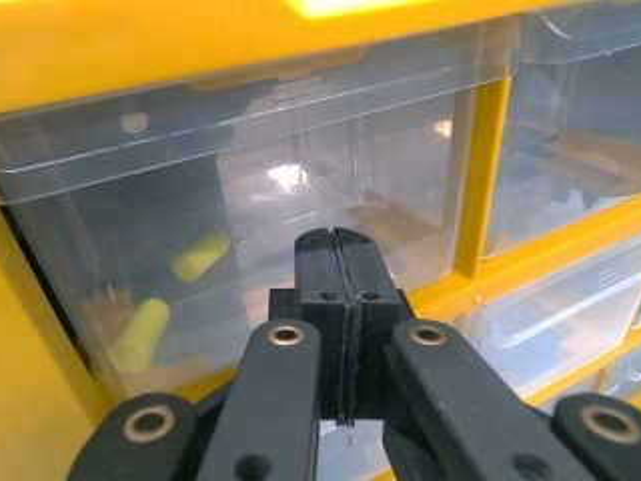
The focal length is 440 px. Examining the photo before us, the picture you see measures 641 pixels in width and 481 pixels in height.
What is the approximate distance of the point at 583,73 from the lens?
139 mm

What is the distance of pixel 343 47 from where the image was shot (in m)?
0.080

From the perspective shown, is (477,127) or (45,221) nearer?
(45,221)

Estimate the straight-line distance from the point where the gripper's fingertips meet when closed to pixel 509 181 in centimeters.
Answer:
7.2

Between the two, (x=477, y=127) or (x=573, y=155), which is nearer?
(x=477, y=127)

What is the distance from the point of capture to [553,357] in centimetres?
21.7

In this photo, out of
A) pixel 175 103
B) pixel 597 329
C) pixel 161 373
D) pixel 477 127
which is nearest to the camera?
pixel 175 103

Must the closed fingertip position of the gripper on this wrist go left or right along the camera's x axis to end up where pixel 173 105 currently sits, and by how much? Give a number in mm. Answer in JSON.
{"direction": "left", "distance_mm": 27}

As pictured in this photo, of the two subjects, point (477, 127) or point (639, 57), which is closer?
point (477, 127)

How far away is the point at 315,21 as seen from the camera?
0.247 ft

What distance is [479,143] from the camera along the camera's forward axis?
128mm

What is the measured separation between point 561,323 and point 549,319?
4.6 cm

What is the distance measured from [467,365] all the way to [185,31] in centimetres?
6.7

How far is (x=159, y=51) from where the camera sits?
6.5cm

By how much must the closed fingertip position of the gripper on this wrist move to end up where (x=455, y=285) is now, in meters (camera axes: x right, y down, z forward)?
(0.044, 0.008, 0.036)

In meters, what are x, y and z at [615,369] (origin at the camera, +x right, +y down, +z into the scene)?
(0.163, 0.072, 0.253)

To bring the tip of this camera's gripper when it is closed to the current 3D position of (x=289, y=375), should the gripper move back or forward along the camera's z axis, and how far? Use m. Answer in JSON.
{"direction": "back", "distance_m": 0.050}

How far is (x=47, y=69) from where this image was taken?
59mm

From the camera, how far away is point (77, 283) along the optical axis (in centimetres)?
9.2

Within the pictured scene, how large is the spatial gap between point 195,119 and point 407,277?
0.294 ft

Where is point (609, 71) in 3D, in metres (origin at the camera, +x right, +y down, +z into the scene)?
(0.092, -0.054, 0.145)

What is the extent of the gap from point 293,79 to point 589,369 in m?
0.240

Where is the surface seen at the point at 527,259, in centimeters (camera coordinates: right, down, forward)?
(7.4, 0.7, 16.1)

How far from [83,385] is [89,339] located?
0.43 inches

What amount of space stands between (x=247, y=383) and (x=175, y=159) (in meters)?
0.043

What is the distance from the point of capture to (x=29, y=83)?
0.192 feet

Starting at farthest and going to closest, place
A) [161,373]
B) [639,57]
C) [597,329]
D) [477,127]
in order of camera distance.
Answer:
1. [597,329]
2. [639,57]
3. [477,127]
4. [161,373]
